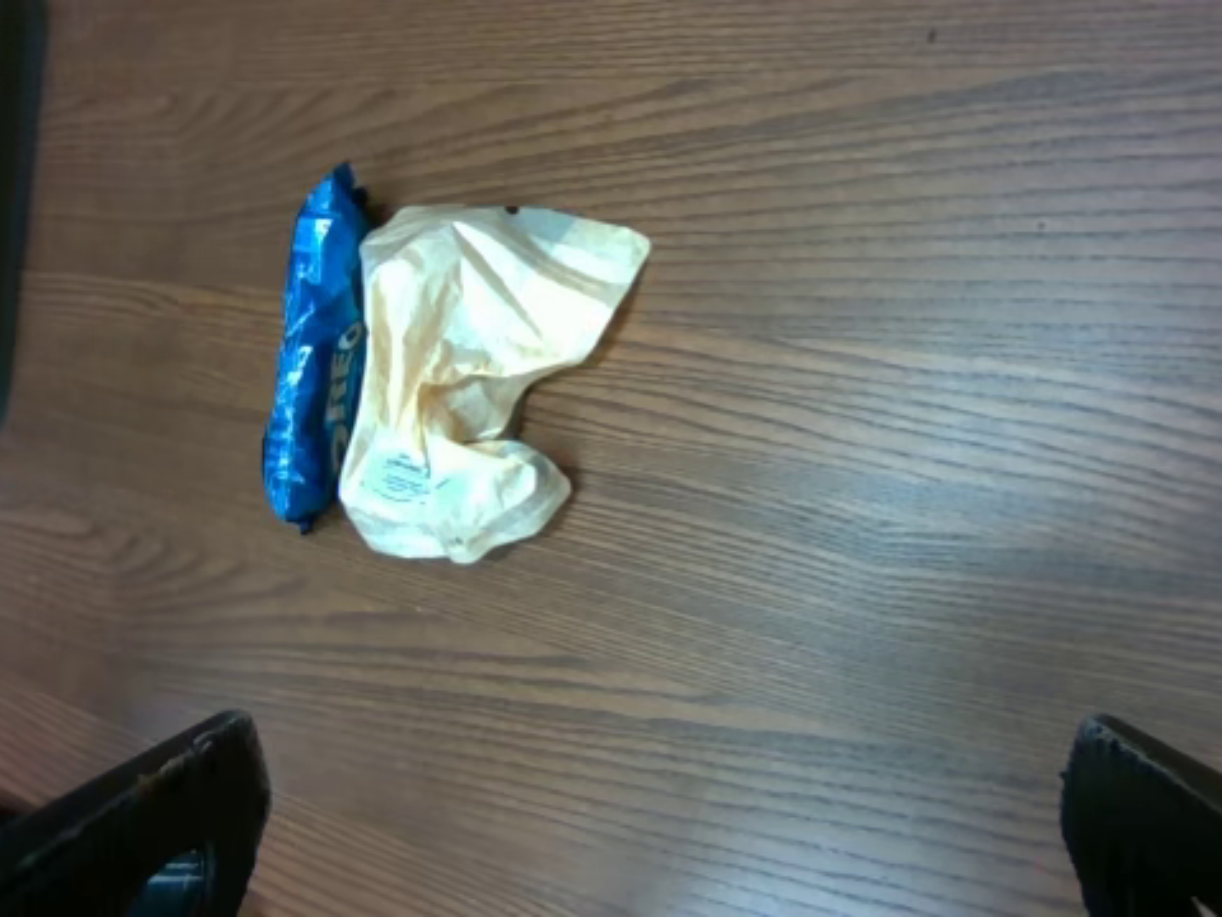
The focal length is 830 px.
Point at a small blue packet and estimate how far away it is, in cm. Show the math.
Location: (324, 332)
Edge pixels: (298, 525), (344, 164)
Span in pixels = √((344 − 298)² + (525 − 164)²) = 364 px
Real span ≈ 18.9 cm
Depth = focal length × real span / span in pixels = 830 × 18.9 / 364 = 43.1 cm
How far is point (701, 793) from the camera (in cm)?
37.3
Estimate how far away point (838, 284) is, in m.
0.363
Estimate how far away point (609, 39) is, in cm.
41.4
